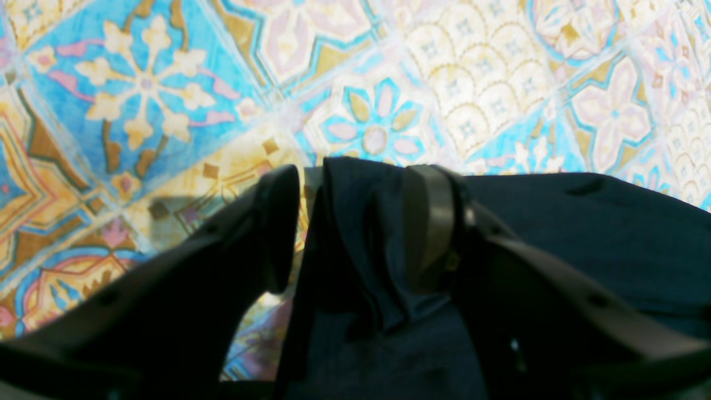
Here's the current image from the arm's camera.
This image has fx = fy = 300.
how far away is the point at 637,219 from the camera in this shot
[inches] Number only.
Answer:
8.1
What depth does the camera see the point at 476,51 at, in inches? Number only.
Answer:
7.5
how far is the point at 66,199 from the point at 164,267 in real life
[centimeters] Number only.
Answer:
13.0
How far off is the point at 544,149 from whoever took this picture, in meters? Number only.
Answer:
0.209
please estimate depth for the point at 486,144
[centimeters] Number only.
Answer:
19.8
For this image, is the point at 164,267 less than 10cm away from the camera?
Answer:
yep
